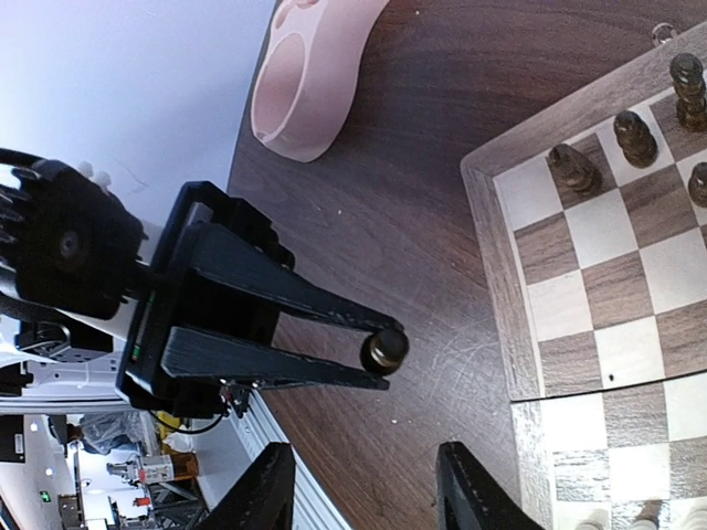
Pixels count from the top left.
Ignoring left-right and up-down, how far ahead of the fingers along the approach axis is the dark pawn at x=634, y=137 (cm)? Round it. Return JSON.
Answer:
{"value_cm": 5}
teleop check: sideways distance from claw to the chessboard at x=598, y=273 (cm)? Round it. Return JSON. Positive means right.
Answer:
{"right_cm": 11}
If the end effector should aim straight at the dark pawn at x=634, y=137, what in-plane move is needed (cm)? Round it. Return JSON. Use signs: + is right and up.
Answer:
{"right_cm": 10, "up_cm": 9}
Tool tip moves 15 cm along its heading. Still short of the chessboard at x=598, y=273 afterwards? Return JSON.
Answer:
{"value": false}
